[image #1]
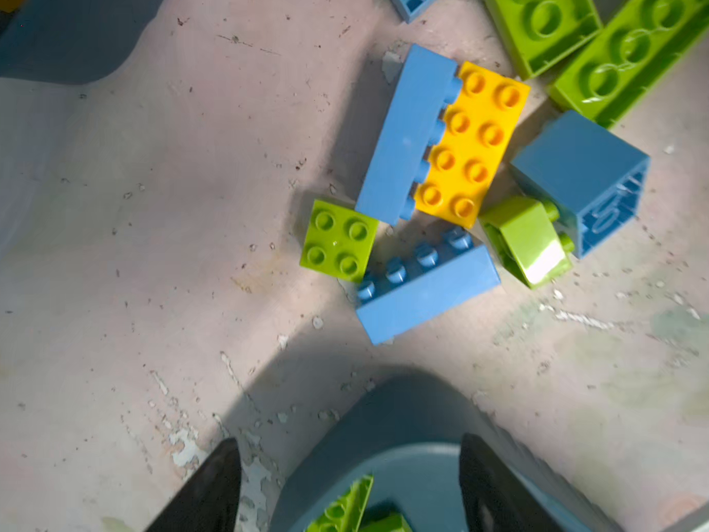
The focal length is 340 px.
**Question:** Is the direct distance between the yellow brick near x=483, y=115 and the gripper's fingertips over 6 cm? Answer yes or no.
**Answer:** yes

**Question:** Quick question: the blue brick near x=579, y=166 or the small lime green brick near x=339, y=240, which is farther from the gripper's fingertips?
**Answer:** the blue brick

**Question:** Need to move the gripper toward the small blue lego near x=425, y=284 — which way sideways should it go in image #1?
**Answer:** right

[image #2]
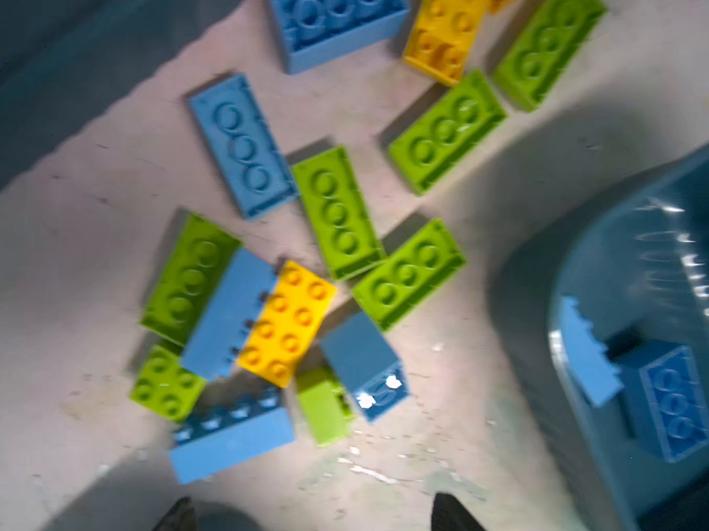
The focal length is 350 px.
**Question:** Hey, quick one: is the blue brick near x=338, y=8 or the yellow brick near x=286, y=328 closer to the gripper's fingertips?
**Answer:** the yellow brick

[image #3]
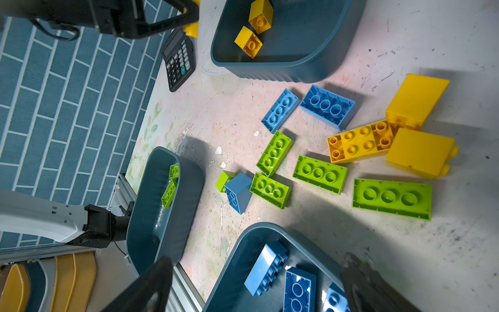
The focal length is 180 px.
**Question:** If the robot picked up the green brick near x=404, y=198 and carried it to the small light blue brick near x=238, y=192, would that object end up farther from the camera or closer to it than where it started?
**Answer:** farther

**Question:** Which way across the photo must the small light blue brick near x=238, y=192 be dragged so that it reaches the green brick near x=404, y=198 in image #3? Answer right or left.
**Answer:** right

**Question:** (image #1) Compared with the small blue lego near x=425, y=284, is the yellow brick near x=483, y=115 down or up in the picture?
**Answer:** up

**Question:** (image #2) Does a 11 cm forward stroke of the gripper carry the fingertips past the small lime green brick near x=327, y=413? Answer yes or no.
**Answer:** yes

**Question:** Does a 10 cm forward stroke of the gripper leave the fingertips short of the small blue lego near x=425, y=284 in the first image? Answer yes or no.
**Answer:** no

